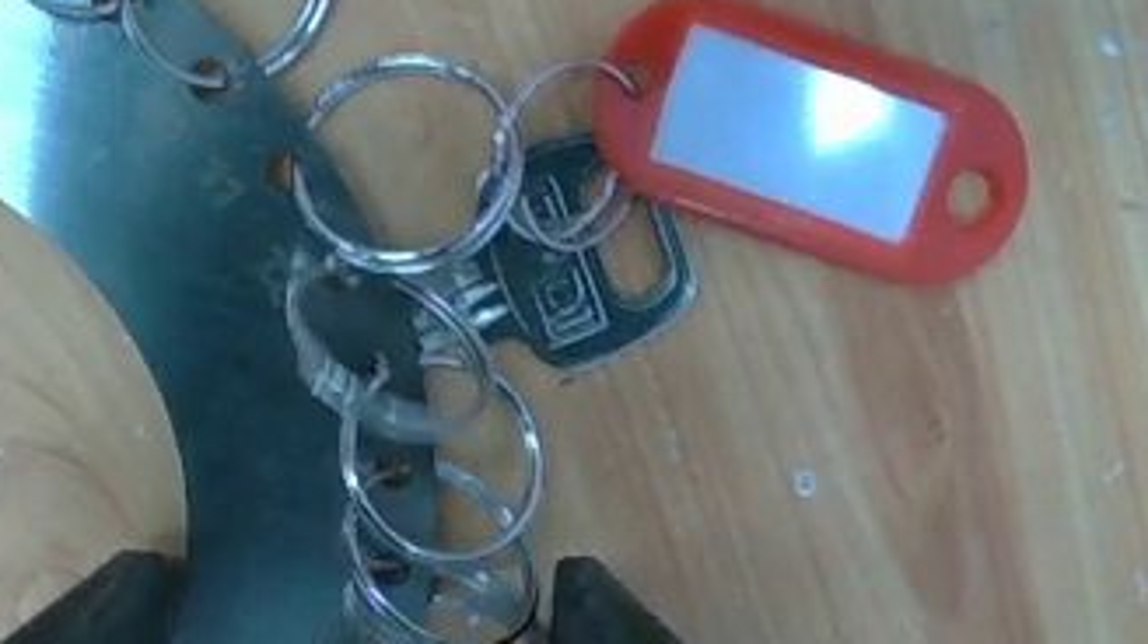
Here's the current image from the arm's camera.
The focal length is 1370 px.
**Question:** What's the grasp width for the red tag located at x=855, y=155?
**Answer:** ~0.9 inches

